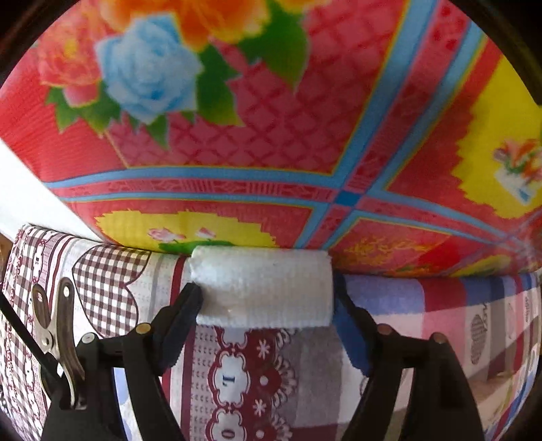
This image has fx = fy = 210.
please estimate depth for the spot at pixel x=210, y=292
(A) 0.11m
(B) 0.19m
A
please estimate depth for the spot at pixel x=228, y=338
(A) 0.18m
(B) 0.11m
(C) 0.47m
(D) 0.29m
B
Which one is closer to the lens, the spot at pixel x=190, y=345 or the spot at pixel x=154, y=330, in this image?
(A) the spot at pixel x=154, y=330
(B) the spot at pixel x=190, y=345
A
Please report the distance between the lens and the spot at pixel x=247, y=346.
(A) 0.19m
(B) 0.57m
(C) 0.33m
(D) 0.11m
D
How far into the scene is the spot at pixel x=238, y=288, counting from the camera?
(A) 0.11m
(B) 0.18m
A
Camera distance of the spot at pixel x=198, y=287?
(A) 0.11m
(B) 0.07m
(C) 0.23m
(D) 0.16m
A
